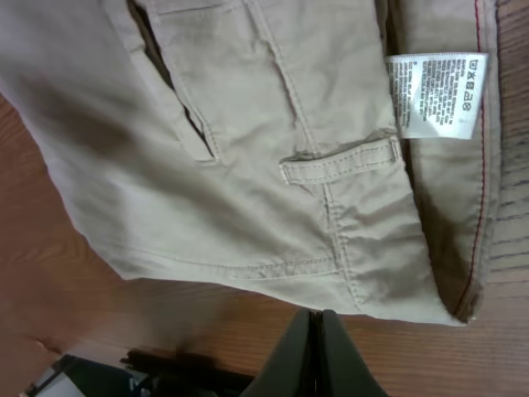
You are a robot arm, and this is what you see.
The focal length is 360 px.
Which is the more distant of the white label and the fabric? Answer: the fabric
The white label: how wide? Answer: 1.3 in
